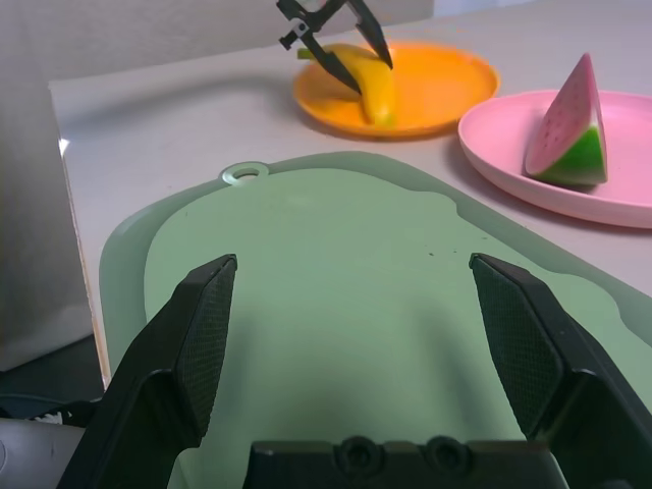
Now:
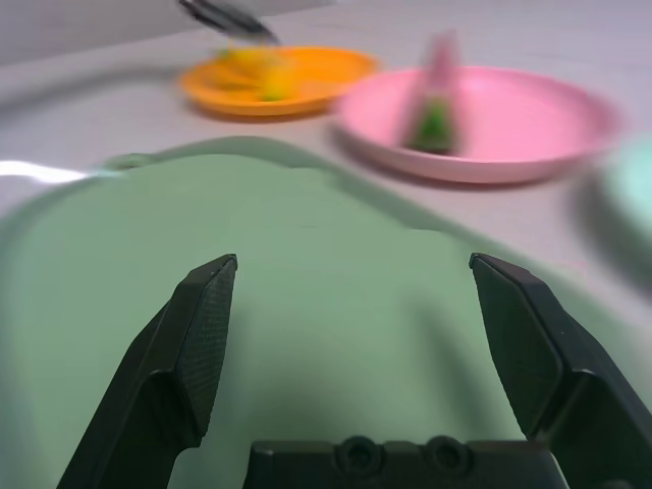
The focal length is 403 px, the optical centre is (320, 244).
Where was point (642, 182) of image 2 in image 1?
out of view
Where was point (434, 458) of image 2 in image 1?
on the gripper
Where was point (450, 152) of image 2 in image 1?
[591, 186]
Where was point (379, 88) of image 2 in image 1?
[503, 110]
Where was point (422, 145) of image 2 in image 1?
[558, 176]
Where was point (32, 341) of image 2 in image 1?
hidden
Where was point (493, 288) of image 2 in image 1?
on the gripper
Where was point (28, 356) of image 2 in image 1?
hidden
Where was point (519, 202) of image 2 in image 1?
out of view
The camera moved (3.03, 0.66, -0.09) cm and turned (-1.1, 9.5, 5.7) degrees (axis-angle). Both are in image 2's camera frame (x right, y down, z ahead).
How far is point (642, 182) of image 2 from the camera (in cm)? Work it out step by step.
Match in image 1: out of view, so can't triangulate
Depth by eye ≈ 20.4 cm
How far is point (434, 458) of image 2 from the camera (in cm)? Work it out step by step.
Match in image 1: it moves with the camera, so can't triangulate
Depth by eye ≈ 6.0 cm
